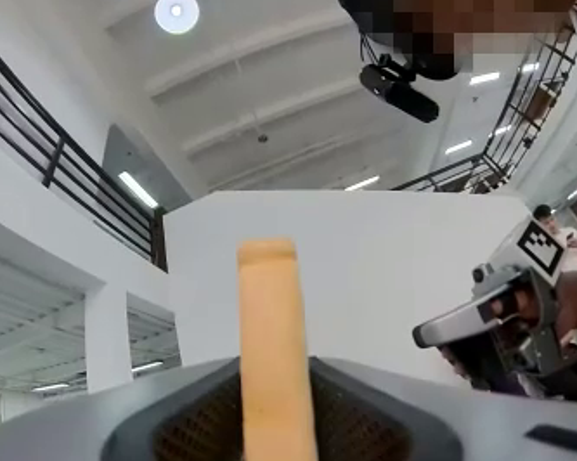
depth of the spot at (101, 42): 2.71 m
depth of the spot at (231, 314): 2.37 m
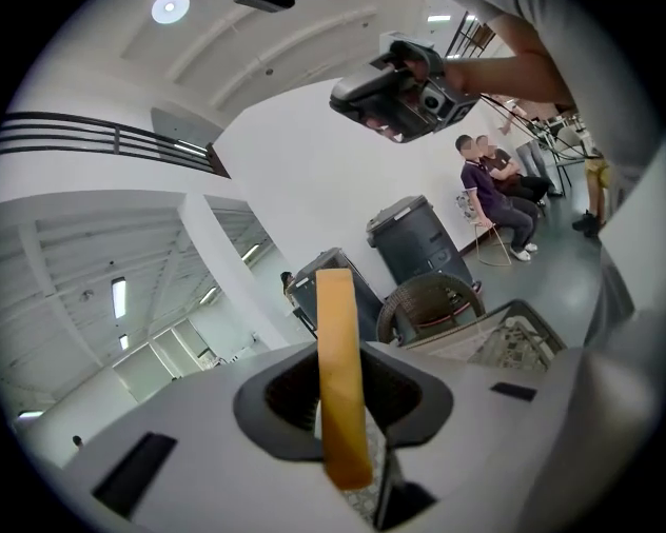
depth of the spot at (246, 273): 1.37 m
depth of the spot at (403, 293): 0.89 m
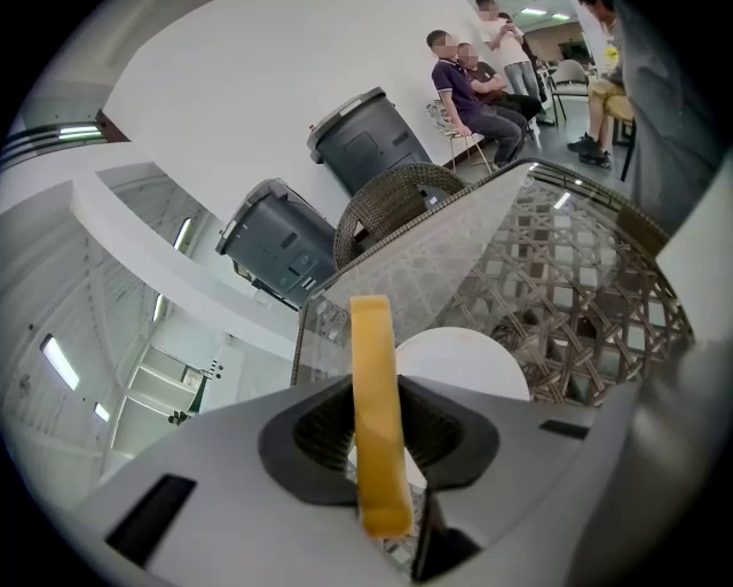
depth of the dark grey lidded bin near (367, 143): 0.79 m
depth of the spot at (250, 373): 2.81 m
